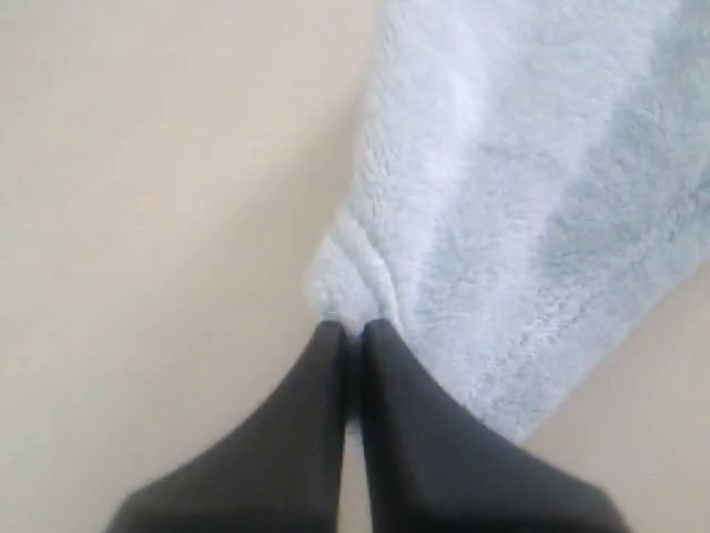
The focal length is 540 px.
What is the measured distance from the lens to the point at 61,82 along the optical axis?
24.9 centimetres

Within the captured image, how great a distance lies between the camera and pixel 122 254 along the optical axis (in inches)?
9.41

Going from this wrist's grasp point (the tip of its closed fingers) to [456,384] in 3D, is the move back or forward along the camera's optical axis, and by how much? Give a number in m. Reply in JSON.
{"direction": "forward", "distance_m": 0.084}

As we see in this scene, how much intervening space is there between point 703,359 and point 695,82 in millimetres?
108

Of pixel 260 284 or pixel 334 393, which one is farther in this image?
pixel 260 284

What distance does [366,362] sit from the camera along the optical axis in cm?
10.3

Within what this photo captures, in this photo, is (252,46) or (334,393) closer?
(334,393)

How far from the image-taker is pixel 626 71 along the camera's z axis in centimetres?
21.6

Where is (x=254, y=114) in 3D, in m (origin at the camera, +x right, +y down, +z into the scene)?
(-0.044, -0.056, 0.242)

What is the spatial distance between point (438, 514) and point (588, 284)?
184 millimetres

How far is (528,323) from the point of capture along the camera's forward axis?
8.29 inches

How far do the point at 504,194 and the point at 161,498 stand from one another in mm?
182

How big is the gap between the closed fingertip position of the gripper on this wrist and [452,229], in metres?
0.102

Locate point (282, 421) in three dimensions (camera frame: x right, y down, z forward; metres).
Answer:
(-0.010, 0.025, 0.076)

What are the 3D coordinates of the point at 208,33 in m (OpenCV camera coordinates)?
(-0.065, -0.094, 0.248)

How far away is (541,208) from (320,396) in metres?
0.156

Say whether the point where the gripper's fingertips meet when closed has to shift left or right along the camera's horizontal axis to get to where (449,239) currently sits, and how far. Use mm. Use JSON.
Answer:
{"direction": "right", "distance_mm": 35}

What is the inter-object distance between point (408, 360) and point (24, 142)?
0.227 m

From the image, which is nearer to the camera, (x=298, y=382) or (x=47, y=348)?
(x=298, y=382)

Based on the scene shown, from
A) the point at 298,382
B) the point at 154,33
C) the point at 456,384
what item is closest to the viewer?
the point at 298,382

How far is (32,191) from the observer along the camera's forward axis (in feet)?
0.803

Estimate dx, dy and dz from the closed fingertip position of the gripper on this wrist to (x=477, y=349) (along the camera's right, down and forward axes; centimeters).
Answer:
(4.5, 0.9, 8.6)

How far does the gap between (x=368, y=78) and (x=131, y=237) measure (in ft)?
0.410

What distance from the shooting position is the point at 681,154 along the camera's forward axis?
214mm

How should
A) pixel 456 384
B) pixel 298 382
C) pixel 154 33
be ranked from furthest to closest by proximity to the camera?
pixel 154 33
pixel 456 384
pixel 298 382

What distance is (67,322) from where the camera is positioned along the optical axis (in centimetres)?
23.7

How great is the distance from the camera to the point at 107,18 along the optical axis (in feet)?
0.825
